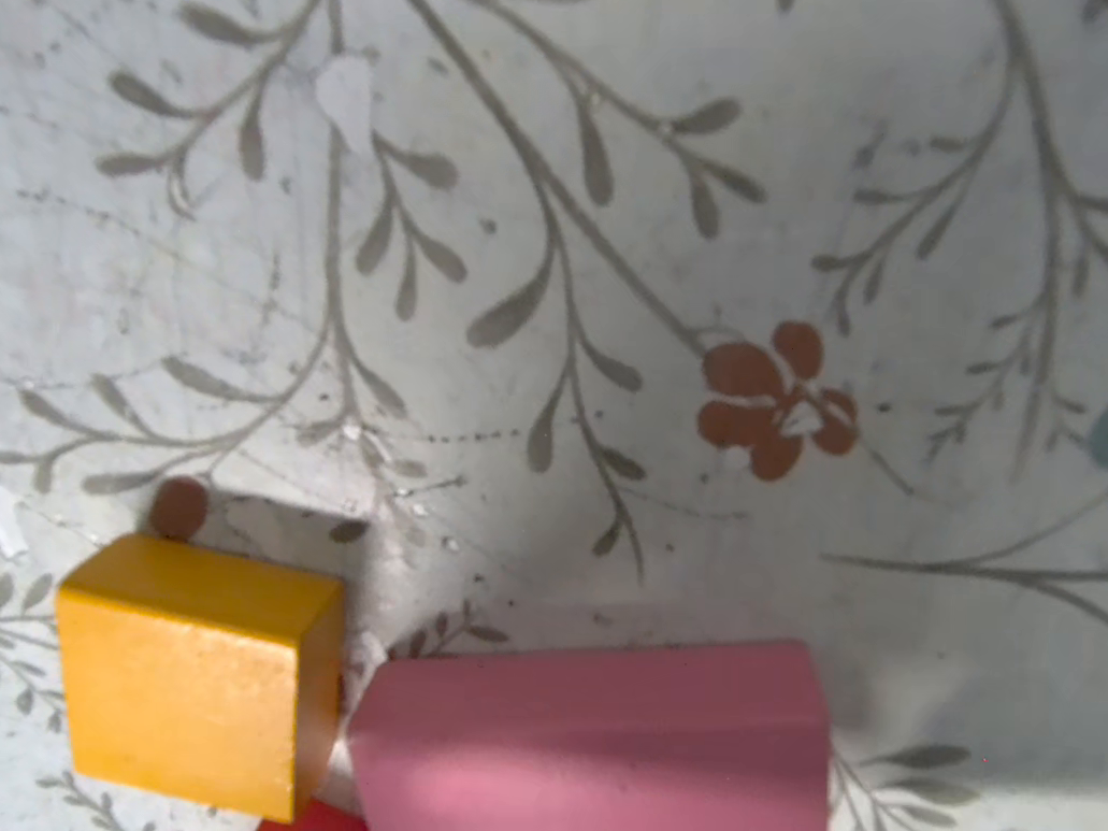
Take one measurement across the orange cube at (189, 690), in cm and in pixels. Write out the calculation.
Actual size ≈ 3.1 cm
Edges: (166, 794), (222, 553)
Size in the image = sqrt((222 - 166)^2 + (794 - 553)^2) = 247 px
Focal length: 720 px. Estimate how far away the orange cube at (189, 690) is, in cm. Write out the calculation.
Distance from the camera = focal length * actual size / size in the image = 720 * 3.1 / 247 = 9.0 cm
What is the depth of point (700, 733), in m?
0.089
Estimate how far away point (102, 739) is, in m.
0.095
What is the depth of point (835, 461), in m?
0.089
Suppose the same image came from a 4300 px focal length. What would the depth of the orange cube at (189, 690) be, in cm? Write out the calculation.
Distance from the camera = focal length * actual size / size in the image = 4300 * 3.1 / 247 = 54.0 cm
